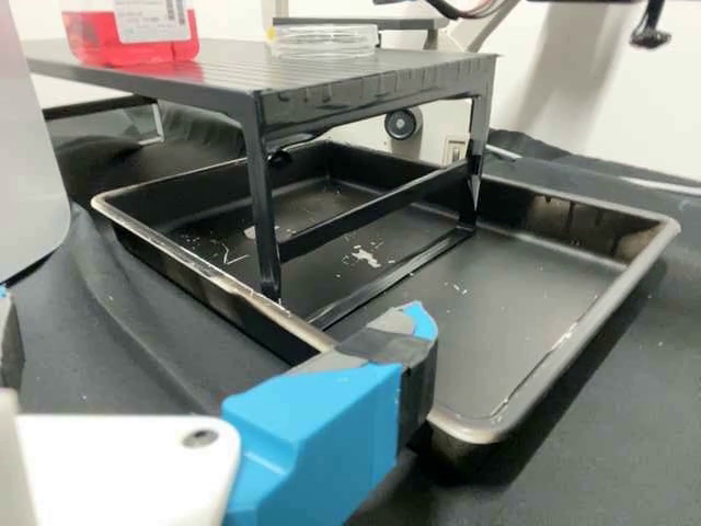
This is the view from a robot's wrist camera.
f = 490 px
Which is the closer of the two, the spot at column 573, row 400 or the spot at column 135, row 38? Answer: The spot at column 573, row 400 sits closer.
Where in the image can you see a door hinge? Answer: I can't spot any door hinge.
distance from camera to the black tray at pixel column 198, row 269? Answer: 30.6 centimeters.
